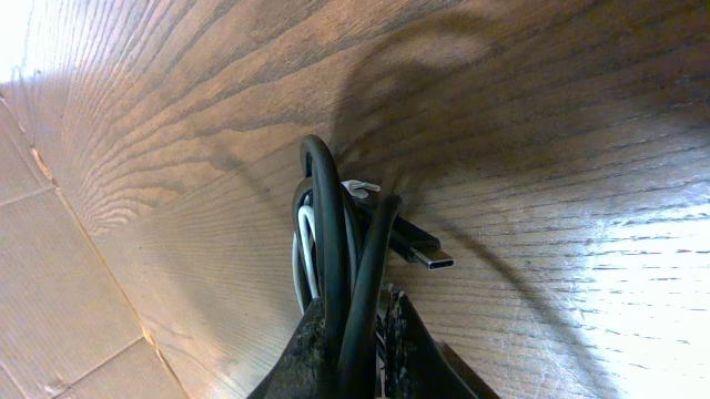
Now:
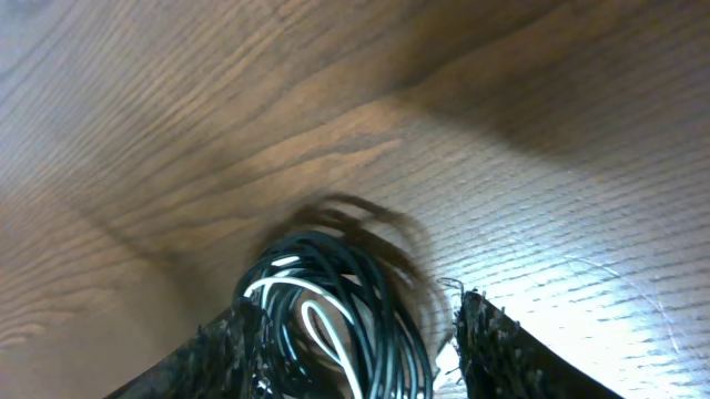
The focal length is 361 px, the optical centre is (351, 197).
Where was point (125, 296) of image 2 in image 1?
[189, 201]
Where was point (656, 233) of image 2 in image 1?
out of view
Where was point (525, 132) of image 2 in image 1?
out of view
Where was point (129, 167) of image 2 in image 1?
[158, 41]
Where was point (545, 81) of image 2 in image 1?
out of view
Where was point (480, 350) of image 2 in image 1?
on the gripper
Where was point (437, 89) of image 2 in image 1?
out of view
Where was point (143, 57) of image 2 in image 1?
out of view
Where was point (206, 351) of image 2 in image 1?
on the gripper
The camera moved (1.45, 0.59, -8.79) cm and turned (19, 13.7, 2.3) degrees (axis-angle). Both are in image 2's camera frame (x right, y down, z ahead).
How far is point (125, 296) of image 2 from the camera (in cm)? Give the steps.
Match in image 1: (189, 201)
Lens distortion: small
Without the rotation = (189, 201) rotated by (-19, -13.7, -2.3) degrees = (55, 348)
Disparity in x = 55 - 125 = -70 px
Pixels from centre = 55 - 351 = -296 px
Depth = (focal length * move right - pixels from centre * move ahead) / disparity = (361 * 1.45 - (-296) * (-8.79)) / (-70) = (523.45 - 2601.84) / (-70) = -2078.39 / (-70) = 29.7 cm
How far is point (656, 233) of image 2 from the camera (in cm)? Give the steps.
Match in image 1: out of view, so can't triangulate
Depth ~ 13.2 cm
